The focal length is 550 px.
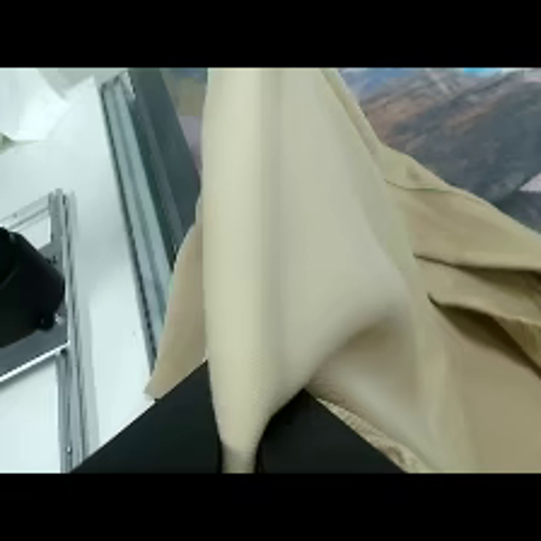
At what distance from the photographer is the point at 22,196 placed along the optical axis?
90.1 centimetres

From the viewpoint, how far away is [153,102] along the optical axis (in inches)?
36.52

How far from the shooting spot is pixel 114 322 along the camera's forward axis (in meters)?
0.62

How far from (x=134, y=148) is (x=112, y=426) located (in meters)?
0.48

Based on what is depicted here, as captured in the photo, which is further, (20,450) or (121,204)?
(121,204)

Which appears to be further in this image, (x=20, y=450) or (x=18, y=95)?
(x=18, y=95)

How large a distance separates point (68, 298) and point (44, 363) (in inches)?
3.31

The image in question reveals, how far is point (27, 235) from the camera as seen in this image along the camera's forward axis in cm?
80.4

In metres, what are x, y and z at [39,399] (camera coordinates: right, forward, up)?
(-0.208, 0.590, -0.107)

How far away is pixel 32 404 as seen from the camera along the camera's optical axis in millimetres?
591

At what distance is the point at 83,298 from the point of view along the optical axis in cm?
67.1

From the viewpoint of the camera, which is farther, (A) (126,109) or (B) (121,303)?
(A) (126,109)

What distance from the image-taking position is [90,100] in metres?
1.03

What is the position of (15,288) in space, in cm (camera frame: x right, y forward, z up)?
(-23.7, 60.1, 1.2)

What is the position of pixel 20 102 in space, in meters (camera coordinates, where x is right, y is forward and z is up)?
(-0.387, 1.003, 0.356)

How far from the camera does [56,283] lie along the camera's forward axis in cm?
65.4

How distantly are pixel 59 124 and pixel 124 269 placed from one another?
1.598ft

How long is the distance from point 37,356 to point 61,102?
0.63 metres

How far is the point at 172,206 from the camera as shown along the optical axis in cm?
72.3

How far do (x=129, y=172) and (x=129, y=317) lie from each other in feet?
0.95

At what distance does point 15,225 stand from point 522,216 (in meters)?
0.67
